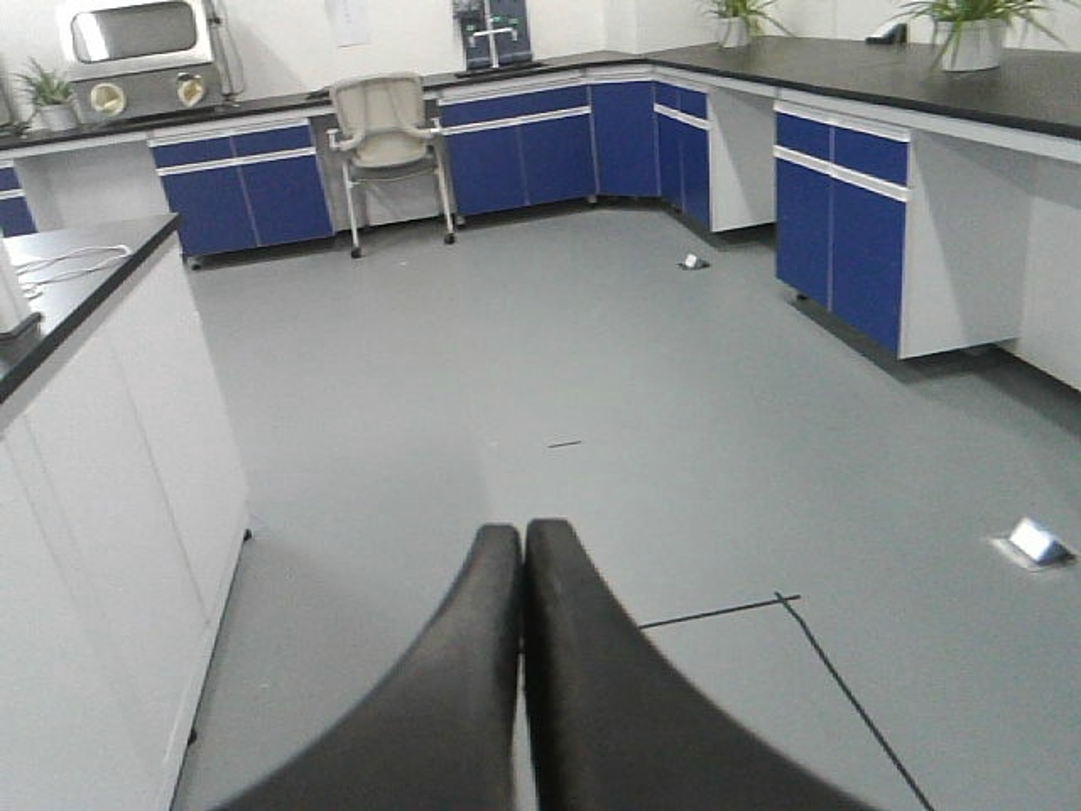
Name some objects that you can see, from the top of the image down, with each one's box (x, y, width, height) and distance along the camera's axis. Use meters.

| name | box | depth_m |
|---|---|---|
| small white device | [865, 19, 44, 25] | 3.160 |
| beige chair | [328, 73, 128, 186] | 4.161 |
| blue cabinet | [591, 81, 69, 115] | 4.223 |
| blue cabinet | [654, 83, 57, 145] | 3.718 |
| blue cabinet | [441, 84, 155, 131] | 4.392 |
| blue cabinet | [775, 108, 134, 245] | 2.397 |
| blue cabinet | [150, 122, 183, 133] | 4.299 |
| white cable | [14, 245, 119, 54] | 1.250 |

